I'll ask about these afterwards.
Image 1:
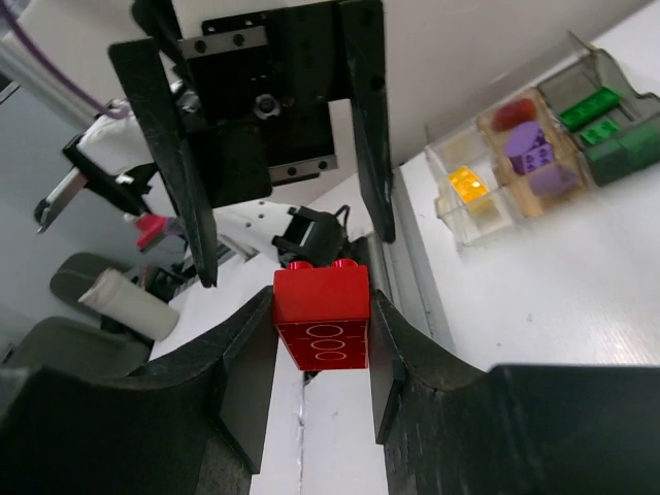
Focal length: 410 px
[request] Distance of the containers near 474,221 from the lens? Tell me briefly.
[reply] About 0.492 meters from the camera.
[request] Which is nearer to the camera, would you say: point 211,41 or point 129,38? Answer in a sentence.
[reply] Pretty sure it's point 211,41.
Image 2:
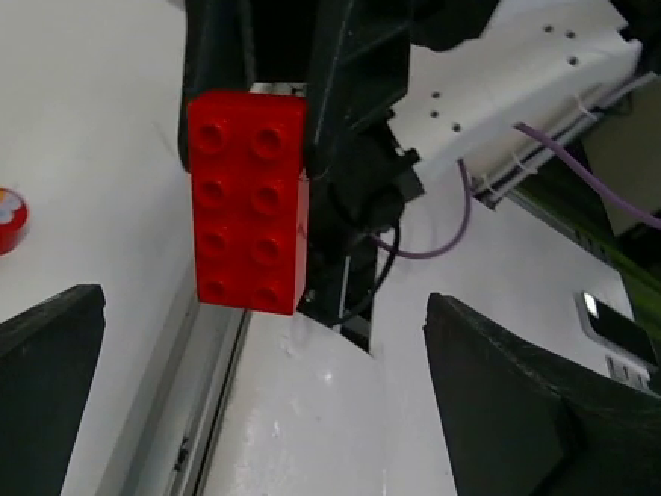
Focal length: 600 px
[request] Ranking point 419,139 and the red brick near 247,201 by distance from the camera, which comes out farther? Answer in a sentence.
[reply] It's point 419,139.
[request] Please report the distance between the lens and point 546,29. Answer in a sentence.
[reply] That's 0.495 meters.
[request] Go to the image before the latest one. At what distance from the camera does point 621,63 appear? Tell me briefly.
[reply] Roughly 0.537 meters.
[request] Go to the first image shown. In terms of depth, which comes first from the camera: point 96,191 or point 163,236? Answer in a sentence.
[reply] Point 96,191 is nearer the lens.
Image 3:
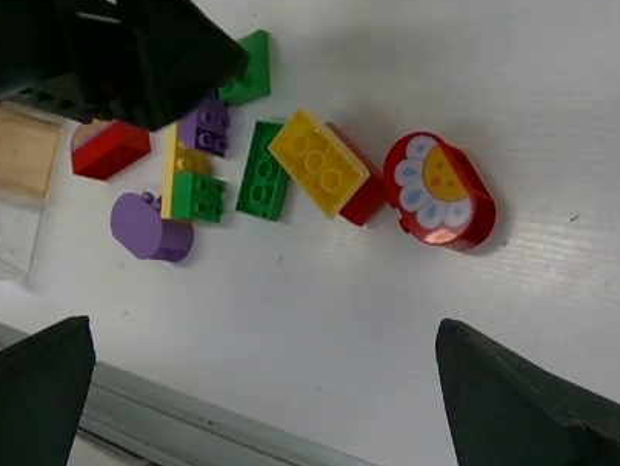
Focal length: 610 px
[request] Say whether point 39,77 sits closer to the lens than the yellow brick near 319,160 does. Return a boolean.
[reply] True
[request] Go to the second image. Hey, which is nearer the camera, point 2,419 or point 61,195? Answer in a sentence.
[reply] Point 2,419 is closer to the camera.
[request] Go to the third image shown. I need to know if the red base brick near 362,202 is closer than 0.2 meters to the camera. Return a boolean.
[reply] False
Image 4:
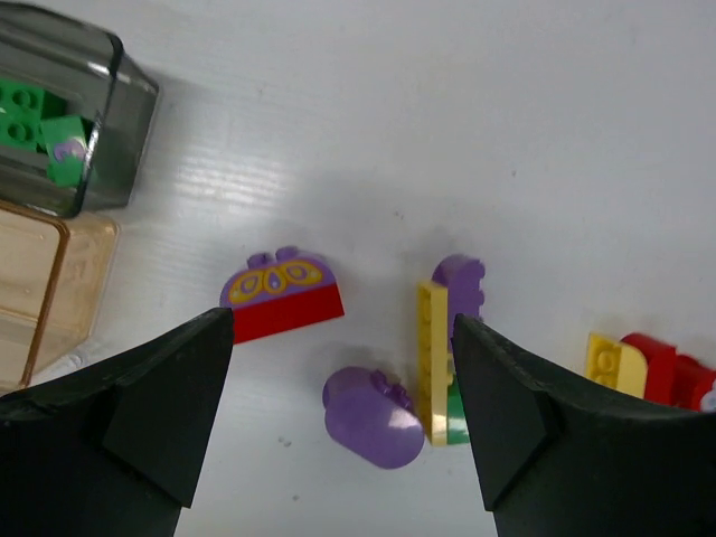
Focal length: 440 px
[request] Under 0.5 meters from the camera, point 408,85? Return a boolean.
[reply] True
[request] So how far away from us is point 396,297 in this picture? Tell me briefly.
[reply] About 0.276 meters.
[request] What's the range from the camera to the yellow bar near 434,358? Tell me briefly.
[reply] Estimated at 0.254 meters.
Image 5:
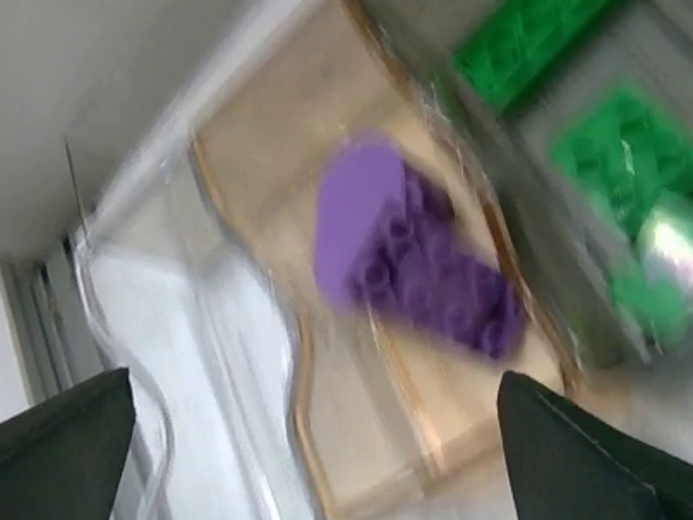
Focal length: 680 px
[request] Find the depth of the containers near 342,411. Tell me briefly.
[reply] Approximately 0.258 meters.
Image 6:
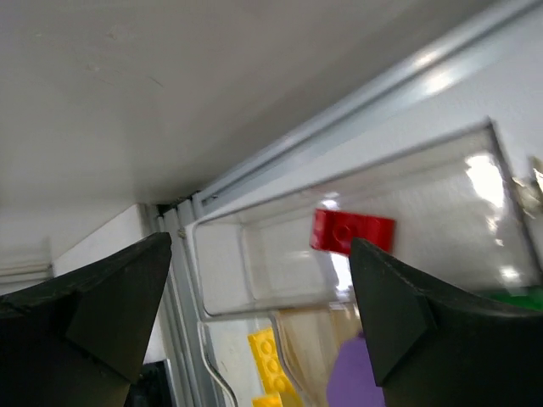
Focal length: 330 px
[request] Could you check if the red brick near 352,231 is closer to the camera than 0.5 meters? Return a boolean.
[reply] True
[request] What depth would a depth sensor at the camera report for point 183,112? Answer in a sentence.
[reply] The depth is 0.270 meters.
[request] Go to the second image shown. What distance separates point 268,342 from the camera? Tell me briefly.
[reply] About 0.506 meters from the camera.
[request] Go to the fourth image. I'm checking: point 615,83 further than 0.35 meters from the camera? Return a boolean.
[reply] False
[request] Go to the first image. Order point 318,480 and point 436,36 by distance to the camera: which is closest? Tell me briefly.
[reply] Going with point 318,480.
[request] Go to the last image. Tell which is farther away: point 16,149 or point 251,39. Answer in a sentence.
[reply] That would be point 16,149.
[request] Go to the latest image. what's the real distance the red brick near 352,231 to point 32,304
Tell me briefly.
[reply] Best guess: 0.202 meters.
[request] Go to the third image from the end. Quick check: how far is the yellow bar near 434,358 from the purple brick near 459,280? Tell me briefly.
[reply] Somewhere around 0.047 meters.
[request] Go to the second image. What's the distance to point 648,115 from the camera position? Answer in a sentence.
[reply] I'd say 3.769 meters.
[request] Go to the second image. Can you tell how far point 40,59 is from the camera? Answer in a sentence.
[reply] It's 0.535 meters away.
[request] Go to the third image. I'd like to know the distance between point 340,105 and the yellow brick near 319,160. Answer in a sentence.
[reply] It comes to 0.058 meters.
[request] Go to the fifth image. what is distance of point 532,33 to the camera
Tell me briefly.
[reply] Estimated at 0.234 meters.
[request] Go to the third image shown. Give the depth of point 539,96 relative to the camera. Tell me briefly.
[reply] Looks like 0.314 meters.
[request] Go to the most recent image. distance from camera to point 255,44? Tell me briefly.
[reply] 0.221 meters or so.
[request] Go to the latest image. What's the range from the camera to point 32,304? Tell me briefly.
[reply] About 0.070 meters.
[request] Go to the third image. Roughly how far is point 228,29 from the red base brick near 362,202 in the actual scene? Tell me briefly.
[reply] Estimated: 0.194 meters.
